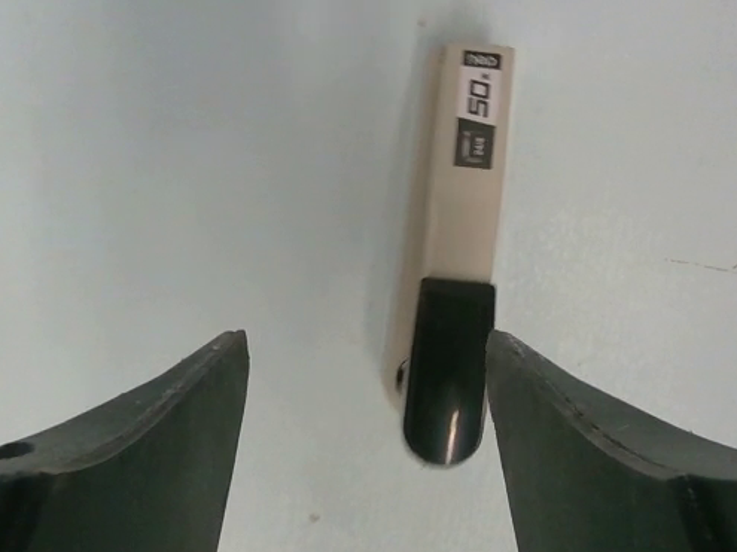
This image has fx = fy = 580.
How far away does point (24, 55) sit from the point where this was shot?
9.1 in
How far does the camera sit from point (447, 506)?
10.3 in
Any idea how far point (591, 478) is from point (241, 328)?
7.5 in
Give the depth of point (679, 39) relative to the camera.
8.8 in
